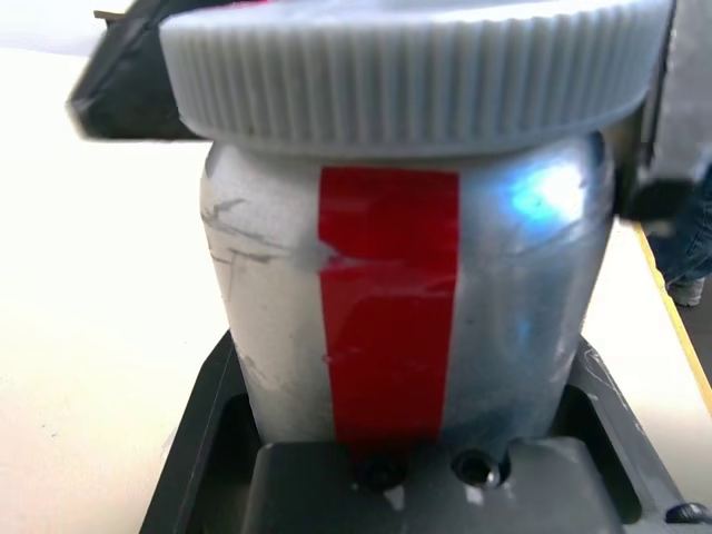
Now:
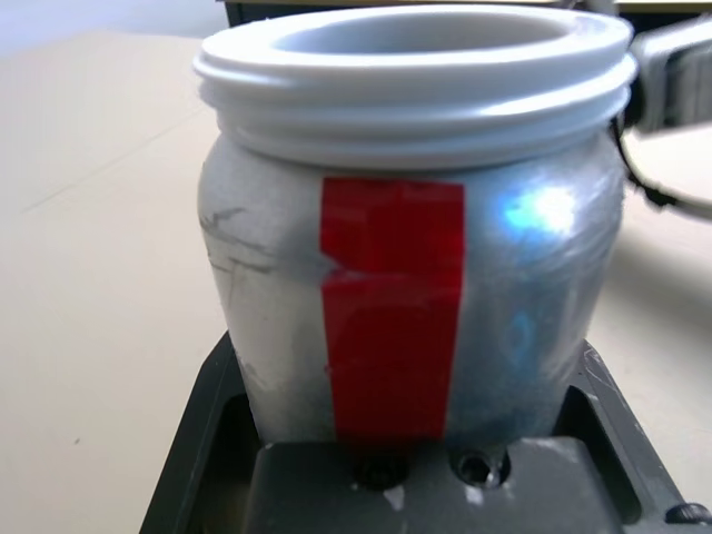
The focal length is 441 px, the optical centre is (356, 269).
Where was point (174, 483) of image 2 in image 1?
on the gripper
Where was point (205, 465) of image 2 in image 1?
on the gripper
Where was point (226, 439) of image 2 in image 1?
on the gripper
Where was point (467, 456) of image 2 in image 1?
on the gripper
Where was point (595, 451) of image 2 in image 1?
on the gripper
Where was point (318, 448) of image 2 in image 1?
on the gripper
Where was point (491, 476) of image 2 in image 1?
on the gripper
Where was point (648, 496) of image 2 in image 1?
on the gripper
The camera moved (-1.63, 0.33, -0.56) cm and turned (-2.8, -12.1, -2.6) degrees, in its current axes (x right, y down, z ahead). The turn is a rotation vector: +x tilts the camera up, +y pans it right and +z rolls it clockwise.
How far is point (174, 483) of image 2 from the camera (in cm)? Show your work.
In image 1: it moves with the camera, so can't triangulate
Depth by eye ≈ 6.8 cm
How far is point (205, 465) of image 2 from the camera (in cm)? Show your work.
In image 1: it moves with the camera, so can't triangulate
Depth by eye ≈ 7.1 cm
